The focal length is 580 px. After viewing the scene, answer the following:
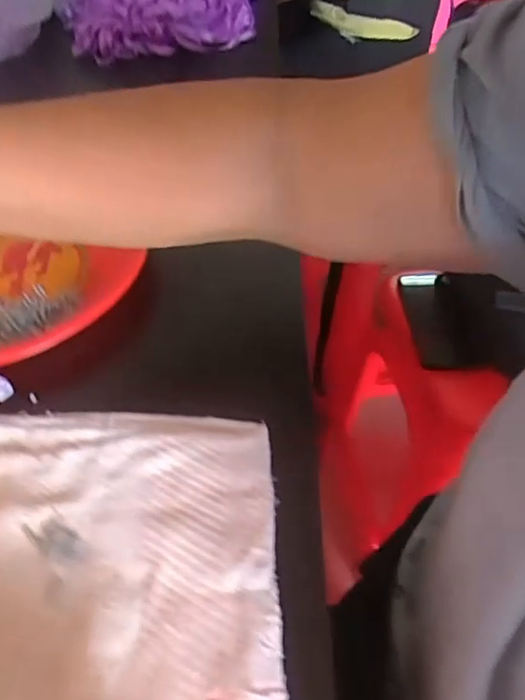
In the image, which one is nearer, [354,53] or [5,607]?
[5,607]

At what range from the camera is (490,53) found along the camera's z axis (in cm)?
23.4

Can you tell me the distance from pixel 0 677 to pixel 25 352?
0.596 ft

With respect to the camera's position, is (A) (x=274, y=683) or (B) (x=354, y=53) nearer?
(A) (x=274, y=683)

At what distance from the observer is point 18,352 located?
35.8 centimetres

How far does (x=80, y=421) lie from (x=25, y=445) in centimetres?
3.4

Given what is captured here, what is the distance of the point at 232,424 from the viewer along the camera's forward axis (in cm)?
34.2

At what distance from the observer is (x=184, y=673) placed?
252mm

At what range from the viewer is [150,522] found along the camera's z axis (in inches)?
11.68

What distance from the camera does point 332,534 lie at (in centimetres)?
92.5

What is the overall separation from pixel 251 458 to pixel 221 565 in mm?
62

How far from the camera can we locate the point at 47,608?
10.65 inches

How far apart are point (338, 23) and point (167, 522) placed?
3.985 feet

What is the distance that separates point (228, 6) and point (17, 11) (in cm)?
27.8

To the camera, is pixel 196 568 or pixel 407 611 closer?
pixel 196 568

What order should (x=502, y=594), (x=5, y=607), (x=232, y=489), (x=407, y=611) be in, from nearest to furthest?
(x=502, y=594), (x=5, y=607), (x=232, y=489), (x=407, y=611)

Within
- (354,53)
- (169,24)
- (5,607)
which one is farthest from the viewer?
(354,53)

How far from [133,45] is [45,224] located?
0.53m

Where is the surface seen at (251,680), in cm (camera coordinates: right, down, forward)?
(-0.5, 13.6, 24.5)

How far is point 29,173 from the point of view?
265 millimetres

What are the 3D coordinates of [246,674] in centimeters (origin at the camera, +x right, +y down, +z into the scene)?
(-0.7, 13.4, 24.7)

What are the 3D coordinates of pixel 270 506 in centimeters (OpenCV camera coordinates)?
(0.3, 8.0, 30.5)

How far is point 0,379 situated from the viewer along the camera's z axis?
0.36 meters
